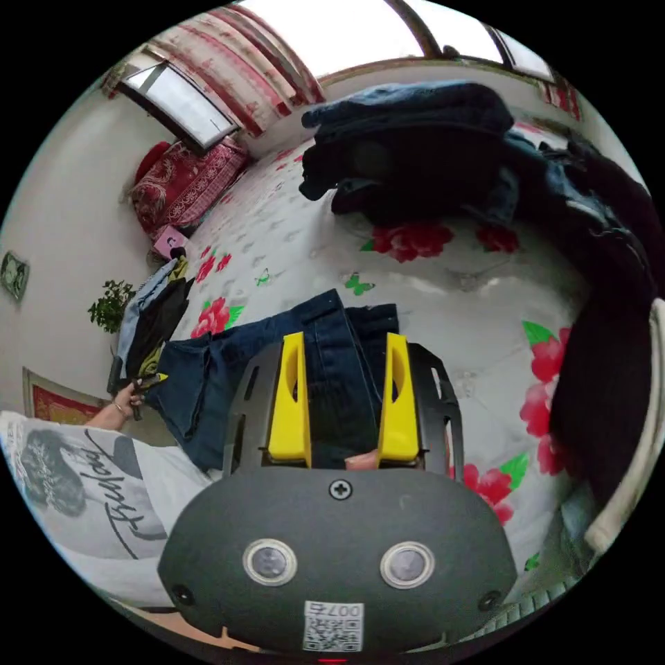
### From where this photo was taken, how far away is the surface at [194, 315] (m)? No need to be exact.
0.55m

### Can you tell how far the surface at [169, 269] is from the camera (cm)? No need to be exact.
80cm

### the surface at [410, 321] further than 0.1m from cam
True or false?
True

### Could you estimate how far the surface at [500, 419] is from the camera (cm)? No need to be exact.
16cm

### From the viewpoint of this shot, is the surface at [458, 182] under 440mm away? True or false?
True

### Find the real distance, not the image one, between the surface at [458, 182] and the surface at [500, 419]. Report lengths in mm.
322mm

